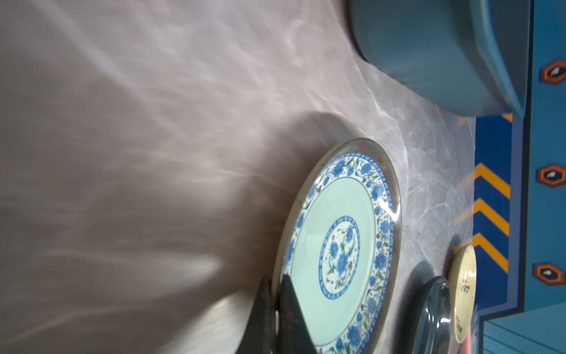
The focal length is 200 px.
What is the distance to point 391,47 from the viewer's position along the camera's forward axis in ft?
0.448

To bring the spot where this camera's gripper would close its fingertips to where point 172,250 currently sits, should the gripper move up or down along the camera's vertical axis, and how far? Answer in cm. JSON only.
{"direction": "up", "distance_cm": 2.1}

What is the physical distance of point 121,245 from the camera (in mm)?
73

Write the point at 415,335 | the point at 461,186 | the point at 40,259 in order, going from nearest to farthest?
the point at 40,259 → the point at 415,335 → the point at 461,186

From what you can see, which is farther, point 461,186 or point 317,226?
point 461,186

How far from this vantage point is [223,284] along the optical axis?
0.097 meters

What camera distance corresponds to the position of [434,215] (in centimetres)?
28.7

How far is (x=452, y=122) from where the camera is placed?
328 mm

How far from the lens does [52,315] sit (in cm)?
6.3

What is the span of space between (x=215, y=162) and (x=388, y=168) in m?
0.138

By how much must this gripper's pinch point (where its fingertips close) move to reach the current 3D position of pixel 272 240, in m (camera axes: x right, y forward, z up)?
(-0.001, 0.020, 0.015)

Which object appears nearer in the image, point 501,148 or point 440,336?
point 440,336

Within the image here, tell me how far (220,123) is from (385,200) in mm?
150

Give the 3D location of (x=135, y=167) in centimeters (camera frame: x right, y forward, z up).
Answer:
(-5.3, 7.5, 0.2)

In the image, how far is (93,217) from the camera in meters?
0.068

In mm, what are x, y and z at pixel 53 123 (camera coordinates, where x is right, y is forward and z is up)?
(-70, 62, 15)

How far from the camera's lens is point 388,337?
0.209m

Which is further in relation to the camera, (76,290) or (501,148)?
(501,148)

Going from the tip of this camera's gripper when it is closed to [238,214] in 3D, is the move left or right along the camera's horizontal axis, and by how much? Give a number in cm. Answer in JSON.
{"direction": "left", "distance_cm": 1.8}

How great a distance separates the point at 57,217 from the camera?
63 millimetres

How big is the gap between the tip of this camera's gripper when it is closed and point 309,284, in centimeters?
3.7

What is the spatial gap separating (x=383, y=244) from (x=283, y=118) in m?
0.143

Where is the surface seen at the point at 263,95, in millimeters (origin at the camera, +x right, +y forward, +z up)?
(-7, 108, 40)

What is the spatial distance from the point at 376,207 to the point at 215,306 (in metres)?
0.140

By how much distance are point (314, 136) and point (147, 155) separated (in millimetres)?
94

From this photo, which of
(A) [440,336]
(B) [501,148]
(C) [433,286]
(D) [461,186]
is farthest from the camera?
(B) [501,148]
